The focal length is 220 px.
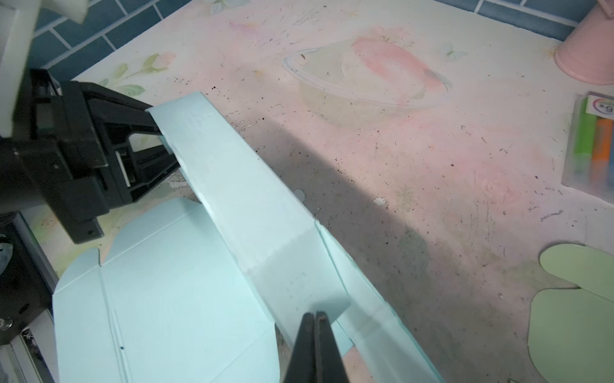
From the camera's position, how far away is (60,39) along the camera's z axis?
1.351 ft

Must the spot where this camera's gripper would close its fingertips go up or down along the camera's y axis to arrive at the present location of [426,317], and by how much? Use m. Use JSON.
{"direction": "down", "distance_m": 0.058}

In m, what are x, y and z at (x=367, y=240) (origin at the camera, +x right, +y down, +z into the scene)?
(0.063, 0.043, 0.247)

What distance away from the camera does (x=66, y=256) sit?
0.853 feet

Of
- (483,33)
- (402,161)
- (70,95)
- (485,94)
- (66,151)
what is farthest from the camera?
(483,33)

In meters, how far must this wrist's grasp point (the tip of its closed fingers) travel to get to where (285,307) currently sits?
0.014

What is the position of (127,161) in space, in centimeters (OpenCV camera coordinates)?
(-13.1, -2.6, 15.3)

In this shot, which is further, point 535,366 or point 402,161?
point 402,161

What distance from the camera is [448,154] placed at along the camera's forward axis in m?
0.284

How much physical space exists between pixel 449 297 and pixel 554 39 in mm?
447

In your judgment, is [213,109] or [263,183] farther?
[213,109]

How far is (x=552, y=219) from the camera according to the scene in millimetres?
242

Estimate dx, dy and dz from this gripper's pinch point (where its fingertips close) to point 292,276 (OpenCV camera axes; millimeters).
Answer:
(-8, -15, 12)

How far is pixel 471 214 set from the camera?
9.88 inches

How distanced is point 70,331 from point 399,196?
359mm

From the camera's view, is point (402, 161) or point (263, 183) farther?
point (402, 161)

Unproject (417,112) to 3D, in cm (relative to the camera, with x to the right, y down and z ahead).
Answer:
(15.3, -12.0, 31.5)

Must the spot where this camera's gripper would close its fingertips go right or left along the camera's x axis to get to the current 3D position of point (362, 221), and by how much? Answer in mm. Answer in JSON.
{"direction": "right", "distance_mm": 61}

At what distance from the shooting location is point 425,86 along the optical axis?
333 millimetres

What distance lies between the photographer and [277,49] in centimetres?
39.5

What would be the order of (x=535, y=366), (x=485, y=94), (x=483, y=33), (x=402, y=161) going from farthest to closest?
(x=483, y=33), (x=485, y=94), (x=402, y=161), (x=535, y=366)

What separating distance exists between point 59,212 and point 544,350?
0.377 m

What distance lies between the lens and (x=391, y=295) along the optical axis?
22.3 cm

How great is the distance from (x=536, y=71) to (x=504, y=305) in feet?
1.116

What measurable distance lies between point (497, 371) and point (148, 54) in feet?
2.189

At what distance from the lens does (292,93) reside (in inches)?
13.67

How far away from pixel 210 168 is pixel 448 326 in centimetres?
24.7
